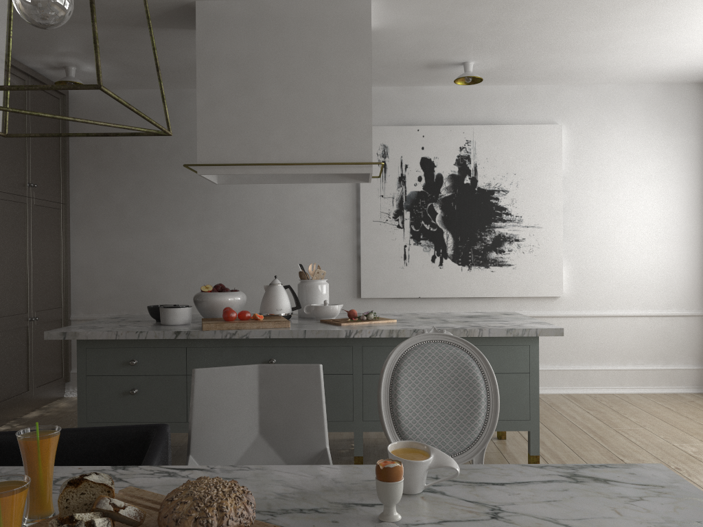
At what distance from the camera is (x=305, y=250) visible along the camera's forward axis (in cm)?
471

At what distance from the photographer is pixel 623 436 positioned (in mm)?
3546

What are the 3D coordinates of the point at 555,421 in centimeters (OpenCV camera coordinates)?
(129, 100, 387)

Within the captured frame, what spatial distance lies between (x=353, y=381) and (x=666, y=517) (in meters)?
1.87

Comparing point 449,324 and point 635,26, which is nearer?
point 449,324

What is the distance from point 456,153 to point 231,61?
6.88 ft

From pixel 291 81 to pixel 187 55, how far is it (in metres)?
1.19

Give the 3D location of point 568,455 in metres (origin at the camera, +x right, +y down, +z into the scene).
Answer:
(1.14, 1.01, 3.19)

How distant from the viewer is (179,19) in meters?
3.36

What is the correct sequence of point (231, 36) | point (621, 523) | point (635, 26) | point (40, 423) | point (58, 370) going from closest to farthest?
point (621, 523) → point (231, 36) → point (635, 26) → point (40, 423) → point (58, 370)

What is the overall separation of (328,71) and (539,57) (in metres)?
1.70

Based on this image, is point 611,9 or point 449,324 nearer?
point 449,324

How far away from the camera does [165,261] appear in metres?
4.72

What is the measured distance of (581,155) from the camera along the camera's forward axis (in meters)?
4.69

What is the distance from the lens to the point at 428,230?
4.66 metres

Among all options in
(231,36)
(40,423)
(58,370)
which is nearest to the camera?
(231,36)

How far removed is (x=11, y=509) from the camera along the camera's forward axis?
2.58ft

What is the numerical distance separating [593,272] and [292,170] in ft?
8.96

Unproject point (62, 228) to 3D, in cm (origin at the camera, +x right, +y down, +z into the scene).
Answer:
(-221, -27, 466)

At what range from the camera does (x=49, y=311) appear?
4439 mm

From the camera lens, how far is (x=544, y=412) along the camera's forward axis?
4.09m

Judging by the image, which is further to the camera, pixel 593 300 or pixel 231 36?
pixel 593 300

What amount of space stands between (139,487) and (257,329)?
1584mm
